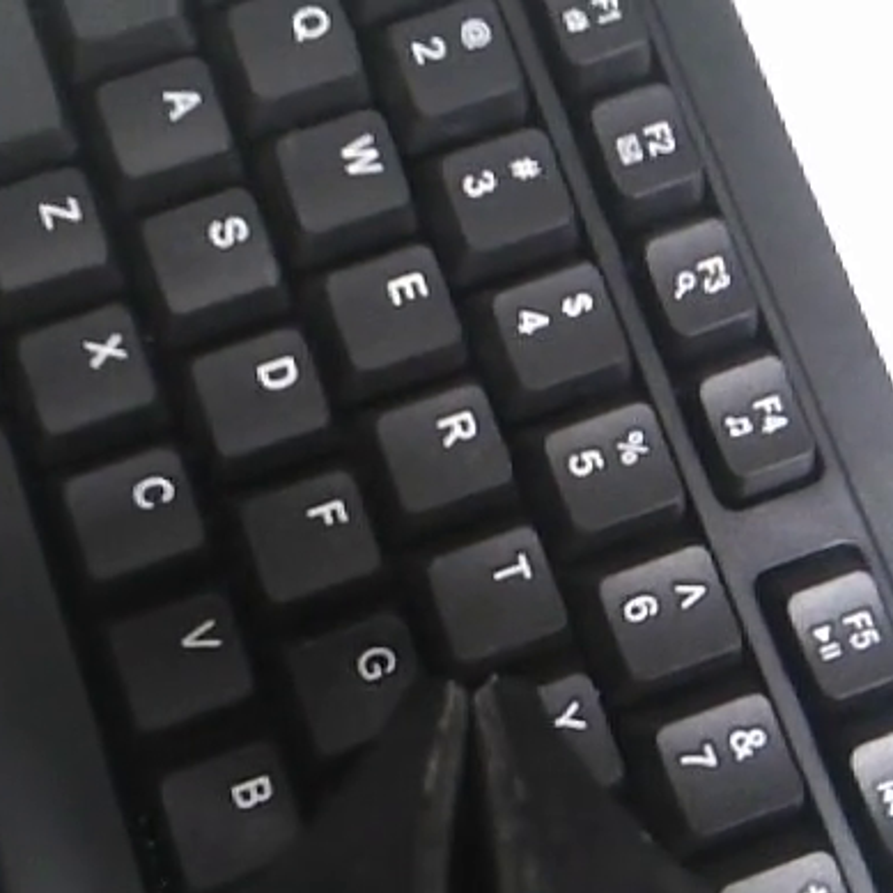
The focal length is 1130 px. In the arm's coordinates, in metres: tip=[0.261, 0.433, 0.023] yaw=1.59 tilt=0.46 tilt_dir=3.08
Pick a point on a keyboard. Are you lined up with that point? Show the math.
Keyboard: pixel (214, 373)
Going straight down, the gripper lands at: (461, 801)
Offset right in the image ~ -0.031 m
Offset up in the image ~ 0.052 m
Image right, in the arm's axes = (cos(yaw), sin(yaw)) = (cos(1.59), sin(1.59)) = (-0.019, 1.000)
Image up, in the arm's axes = (-sin(yaw), cos(yaw)) = (-1.000, -0.019)
Move = offset right * image right + offset up * image up = -0.031 * (-0.019, 1.000) + 0.052 * (-1.000, -0.019) = (-0.051, -0.032) m
Target = tip + move = (0.261, 0.433) + (-0.051, -0.032) = (0.210, 0.401) m
Length of the move = sqrt((-0.051)**2 + (-0.032)**2) = 0.060 m
Lined up (within 0.02 m)? 0.060 >= 0.02, so no
